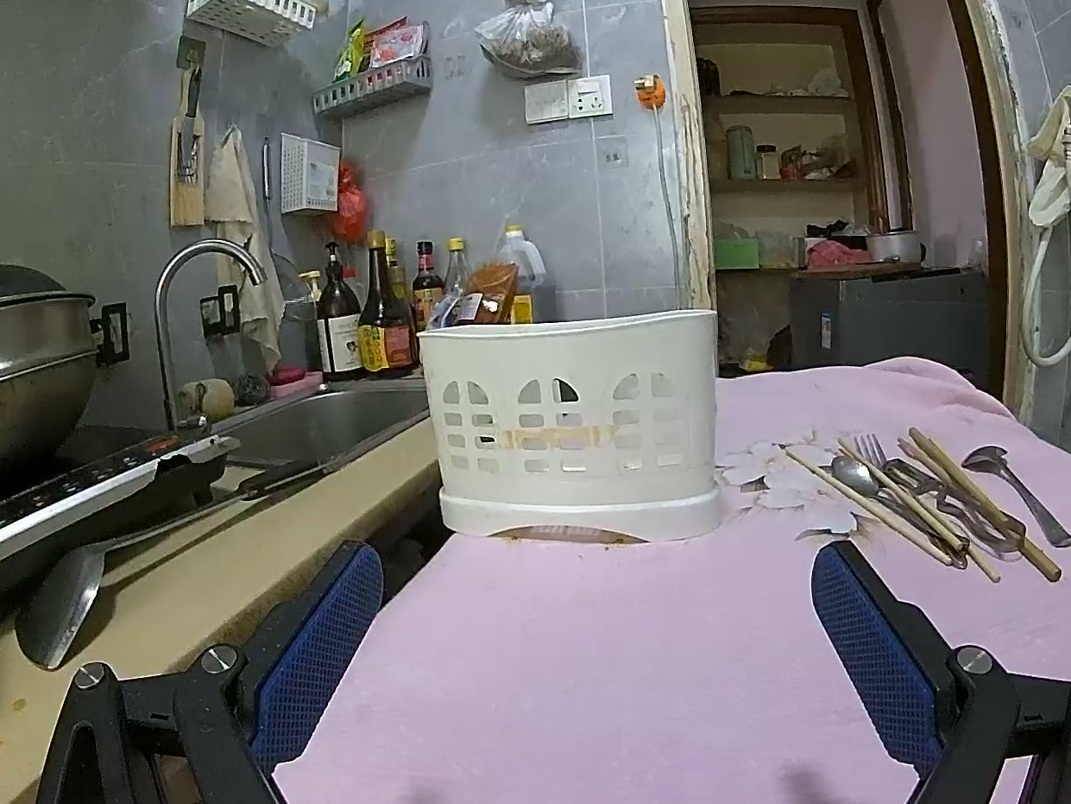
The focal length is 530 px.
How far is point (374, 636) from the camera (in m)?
0.219
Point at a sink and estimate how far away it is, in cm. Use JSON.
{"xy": [322, 420], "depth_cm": 83.7}
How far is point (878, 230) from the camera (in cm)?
189.8
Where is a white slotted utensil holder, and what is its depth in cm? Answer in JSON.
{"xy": [576, 420], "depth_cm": 29.7}
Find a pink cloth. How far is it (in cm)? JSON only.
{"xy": [589, 722], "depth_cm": 16.5}
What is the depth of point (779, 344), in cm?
185.5
